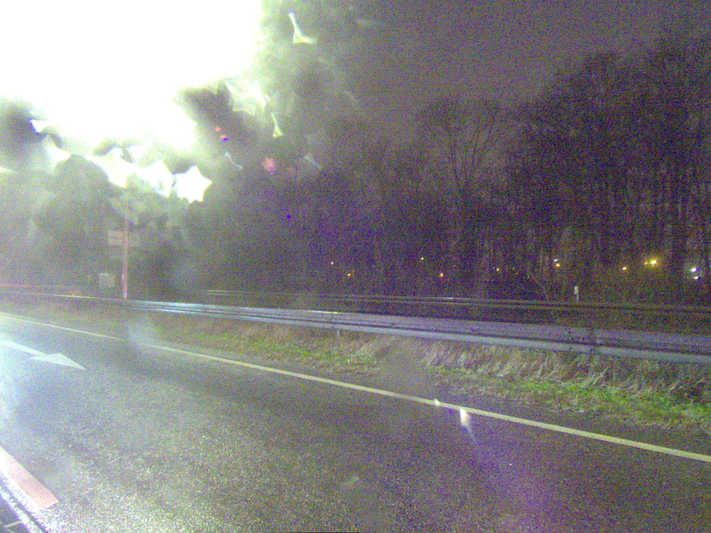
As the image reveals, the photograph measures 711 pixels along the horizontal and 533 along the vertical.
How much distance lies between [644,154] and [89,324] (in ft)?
84.3

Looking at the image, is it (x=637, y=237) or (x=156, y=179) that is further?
(x=156, y=179)

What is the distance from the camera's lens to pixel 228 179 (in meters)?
39.4

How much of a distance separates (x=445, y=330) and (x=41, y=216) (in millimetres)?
70849

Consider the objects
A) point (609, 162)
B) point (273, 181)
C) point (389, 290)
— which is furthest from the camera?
point (273, 181)

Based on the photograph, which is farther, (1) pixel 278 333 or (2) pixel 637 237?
(2) pixel 637 237

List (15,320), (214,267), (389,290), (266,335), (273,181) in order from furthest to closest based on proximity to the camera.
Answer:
(273,181) > (214,267) > (389,290) > (15,320) > (266,335)

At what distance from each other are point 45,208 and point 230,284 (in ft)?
157

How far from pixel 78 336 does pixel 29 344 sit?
1224 mm

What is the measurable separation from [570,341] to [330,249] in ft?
81.9

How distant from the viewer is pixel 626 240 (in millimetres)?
27017

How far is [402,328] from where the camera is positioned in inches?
269

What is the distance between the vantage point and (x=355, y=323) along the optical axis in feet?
24.5

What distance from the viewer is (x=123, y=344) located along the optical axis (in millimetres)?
9004

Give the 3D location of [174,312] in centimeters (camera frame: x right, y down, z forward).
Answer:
(-457, 113, 1098)

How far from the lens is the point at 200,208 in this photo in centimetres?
7449

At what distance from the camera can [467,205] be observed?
42.1 metres

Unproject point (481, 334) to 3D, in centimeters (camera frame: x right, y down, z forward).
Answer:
(172, 90, 618)

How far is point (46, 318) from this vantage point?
1471 cm

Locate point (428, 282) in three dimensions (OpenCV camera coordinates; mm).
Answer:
(3633, 775, 22435)

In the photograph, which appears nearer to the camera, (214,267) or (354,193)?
(354,193)

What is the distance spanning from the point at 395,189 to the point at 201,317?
17337 mm

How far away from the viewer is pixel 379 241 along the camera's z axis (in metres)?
25.3
